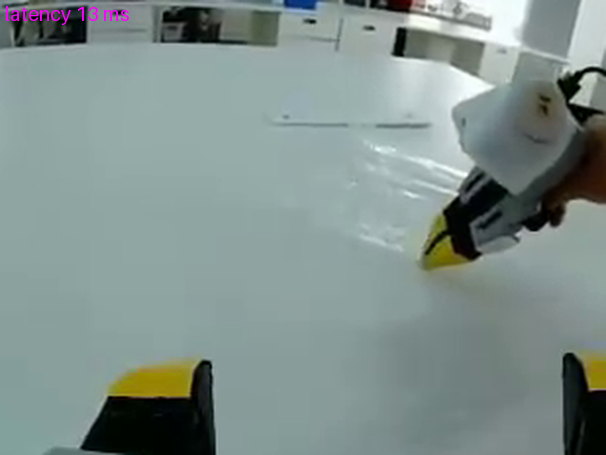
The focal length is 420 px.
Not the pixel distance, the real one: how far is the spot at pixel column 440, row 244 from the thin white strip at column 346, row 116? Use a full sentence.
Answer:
The segment joining the spot at pixel column 440, row 244 and the thin white strip at column 346, row 116 has a length of 16.0 inches.
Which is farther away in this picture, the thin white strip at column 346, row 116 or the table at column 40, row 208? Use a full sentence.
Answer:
In terms of distance to the camera, between the thin white strip at column 346, row 116 and the table at column 40, row 208 the larger belongs to the thin white strip.
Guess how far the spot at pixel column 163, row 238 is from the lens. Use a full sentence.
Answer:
The depth at the spot at pixel column 163, row 238 is 14.7 inches.
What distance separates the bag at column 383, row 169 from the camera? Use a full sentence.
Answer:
In camera coordinates, the bag at column 383, row 169 has a depth of 21.3 inches.
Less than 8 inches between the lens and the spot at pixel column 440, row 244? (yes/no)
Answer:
no
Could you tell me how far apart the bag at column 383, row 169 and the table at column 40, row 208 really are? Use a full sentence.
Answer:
From the bag at column 383, row 169 to the table at column 40, row 208 it is 16.8 inches.
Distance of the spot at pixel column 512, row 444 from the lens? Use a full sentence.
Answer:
The picture puts the spot at pixel column 512, row 444 at a depth of 8.7 inches.
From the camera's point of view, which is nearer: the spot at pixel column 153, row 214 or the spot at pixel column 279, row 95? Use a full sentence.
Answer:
Between the spot at pixel column 153, row 214 and the spot at pixel column 279, row 95, the one more in the foreground is the spot at pixel column 153, row 214.
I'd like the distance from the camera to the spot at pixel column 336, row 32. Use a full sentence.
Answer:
Looking through the camera, the spot at pixel column 336, row 32 is about 101.3 inches away.
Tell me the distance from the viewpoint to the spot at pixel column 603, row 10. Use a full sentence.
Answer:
The distance from the camera to the spot at pixel column 603, row 10 comes out to 122.6 inches.
